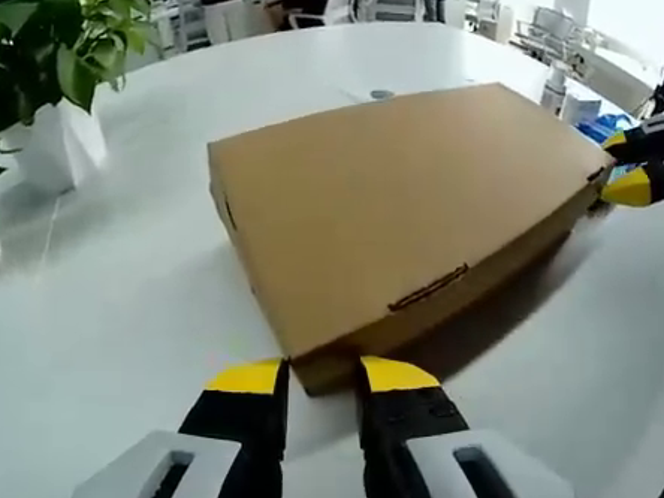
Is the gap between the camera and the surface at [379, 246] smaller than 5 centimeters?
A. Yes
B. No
B. No
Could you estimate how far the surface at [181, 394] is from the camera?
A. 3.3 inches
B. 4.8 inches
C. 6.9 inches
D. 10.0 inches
C. 6.9 inches
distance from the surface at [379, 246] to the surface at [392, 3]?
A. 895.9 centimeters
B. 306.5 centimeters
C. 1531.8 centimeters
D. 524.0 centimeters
B. 306.5 centimeters
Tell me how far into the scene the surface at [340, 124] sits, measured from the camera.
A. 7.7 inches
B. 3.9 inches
A. 7.7 inches
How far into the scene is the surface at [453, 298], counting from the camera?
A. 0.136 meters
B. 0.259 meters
A. 0.136 meters
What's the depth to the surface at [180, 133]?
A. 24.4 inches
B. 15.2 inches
B. 15.2 inches
